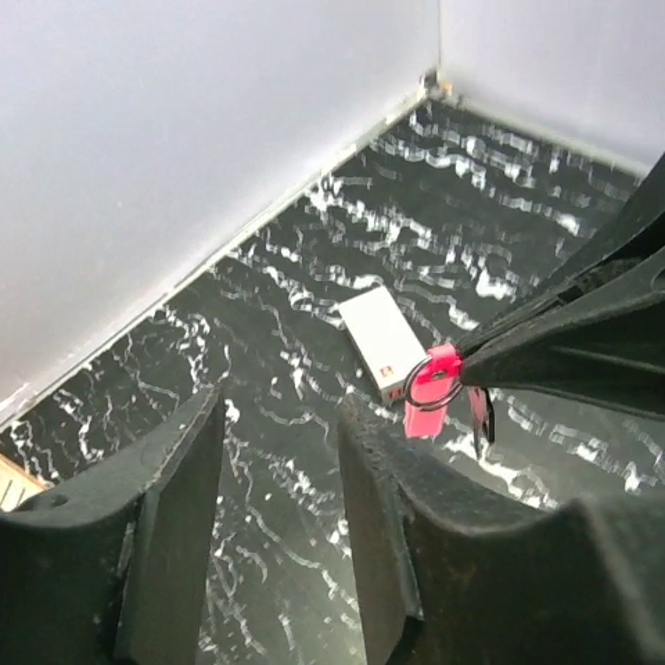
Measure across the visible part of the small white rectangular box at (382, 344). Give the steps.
Actual size ≈ 5.7 cm
Opposite edges: (360, 356), (412, 330)
Size in the image = sqrt((412 - 360)^2 + (356 - 330)^2) = 58 px
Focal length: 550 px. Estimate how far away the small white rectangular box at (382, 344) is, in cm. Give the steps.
Distance = focal length * actual size / size in the image = 550 * 5.7 / 58 = 54.1 cm
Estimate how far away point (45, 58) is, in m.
0.490
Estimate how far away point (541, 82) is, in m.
0.705
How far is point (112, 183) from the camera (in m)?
0.595
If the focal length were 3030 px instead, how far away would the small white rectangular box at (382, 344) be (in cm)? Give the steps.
Distance = focal length * actual size / size in the image = 3030 * 5.7 / 58 = 297.8 cm
